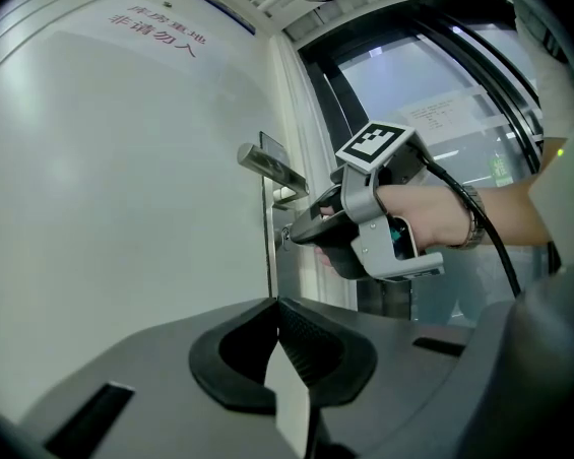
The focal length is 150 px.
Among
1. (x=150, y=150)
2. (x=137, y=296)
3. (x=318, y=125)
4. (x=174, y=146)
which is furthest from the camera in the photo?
(x=318, y=125)

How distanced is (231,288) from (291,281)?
0.11m

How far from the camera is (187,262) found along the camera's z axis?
13.0 centimetres

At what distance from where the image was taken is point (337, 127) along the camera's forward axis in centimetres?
58.2

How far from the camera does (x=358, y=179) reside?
0.418 ft

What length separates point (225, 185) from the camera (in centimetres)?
18.0

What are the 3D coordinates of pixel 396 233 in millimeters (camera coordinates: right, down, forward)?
(88, 3, 111)

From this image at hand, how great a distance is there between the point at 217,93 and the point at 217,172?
0.15 m

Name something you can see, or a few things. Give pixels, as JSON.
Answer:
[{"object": "white door", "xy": [102, 218]}]

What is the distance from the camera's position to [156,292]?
10.2 cm

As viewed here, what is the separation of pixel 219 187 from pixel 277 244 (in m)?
0.12

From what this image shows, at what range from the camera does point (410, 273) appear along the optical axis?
0.10m

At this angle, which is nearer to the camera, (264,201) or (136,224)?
(136,224)

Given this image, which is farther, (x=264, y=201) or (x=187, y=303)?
(x=264, y=201)

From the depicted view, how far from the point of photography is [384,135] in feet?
0.40

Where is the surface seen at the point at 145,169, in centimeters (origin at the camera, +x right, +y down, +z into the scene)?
(-13.3, -5.7, 10.5)

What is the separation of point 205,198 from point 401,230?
0.633 ft

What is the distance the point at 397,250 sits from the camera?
0.10 meters
